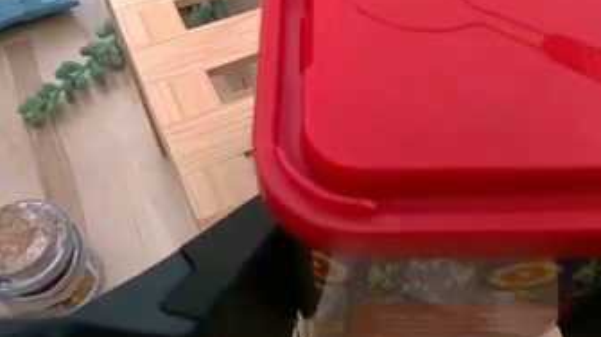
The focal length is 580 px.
Operator: From this vantage point, how far off is the point at (474, 34)?
Robot: 0.064 m
Operator: Please report the distance between the lens and the point at (196, 287).
Robot: 0.068 m
Operator: Where along the depth axis is the small jar seen at (33, 257), counting from the camera?
Robot: 0.247 m
Operator: the red tin seen at (488, 94) or the point at (112, 207) nearer to camera
Robot: the red tin seen at (488, 94)
Operator: How much distance separates the camera from the point at (526, 207)?
Robot: 0.059 m
Operator: Could you figure out which of the point at (390, 81) and the point at (61, 61) is farther away?
Robot: the point at (61, 61)
